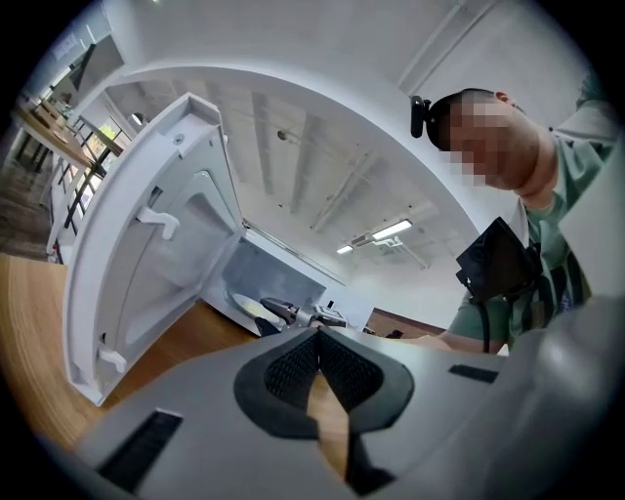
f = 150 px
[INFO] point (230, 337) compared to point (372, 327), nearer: point (230, 337)
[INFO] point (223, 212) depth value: 0.19 metres
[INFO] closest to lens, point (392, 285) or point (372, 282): point (392, 285)
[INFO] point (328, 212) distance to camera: 4.55 metres
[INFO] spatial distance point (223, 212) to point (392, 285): 4.76 metres
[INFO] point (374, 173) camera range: 2.60 metres
